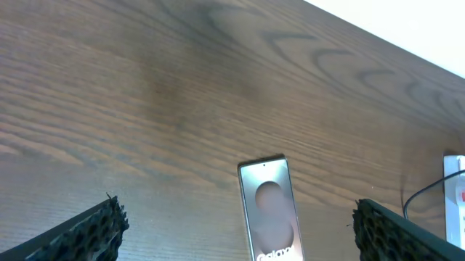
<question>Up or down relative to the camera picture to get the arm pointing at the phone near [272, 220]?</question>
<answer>Down.</answer>
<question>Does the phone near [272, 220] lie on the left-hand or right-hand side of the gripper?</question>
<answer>Right.</answer>
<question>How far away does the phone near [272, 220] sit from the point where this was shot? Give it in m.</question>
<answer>0.338 m.</answer>
